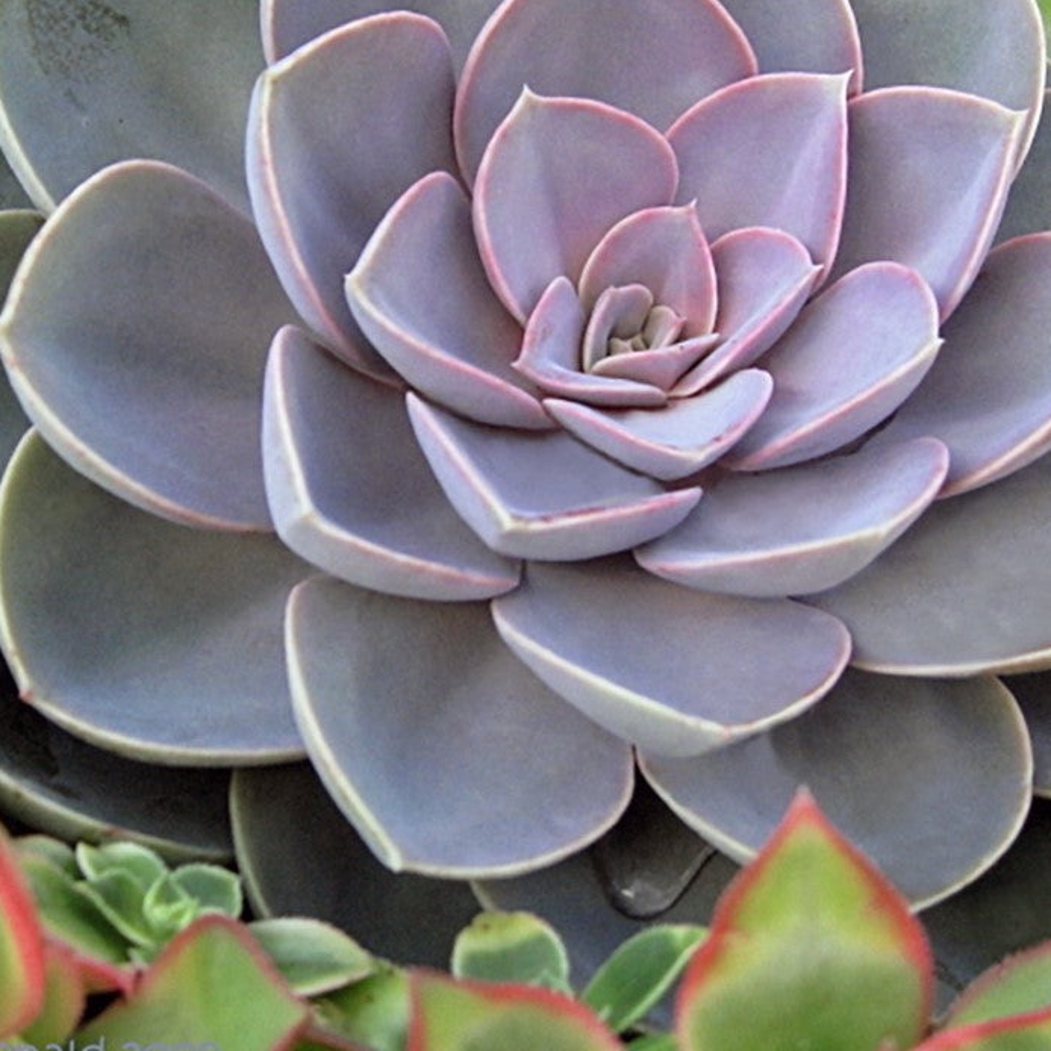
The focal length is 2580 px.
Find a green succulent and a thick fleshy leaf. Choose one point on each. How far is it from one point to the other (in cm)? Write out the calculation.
Green succulent: pixel (123, 895), depth ≈ 31.0 cm
Thick fleshy leaf: pixel (876, 777), depth ≈ 34.0 cm
Offset across the image ≈ 9.5 cm
Depth offset = 34.0 - 31.0 = 3.0 cm
Total distance = √(offset across the image² + depth offset²) = √(9.5² + 3.0²) = 10.0 cm
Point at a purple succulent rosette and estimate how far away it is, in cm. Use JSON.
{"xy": [568, 335], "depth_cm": 37.1}
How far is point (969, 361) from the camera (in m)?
0.359
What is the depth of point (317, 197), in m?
0.343
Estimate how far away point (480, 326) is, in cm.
36.3
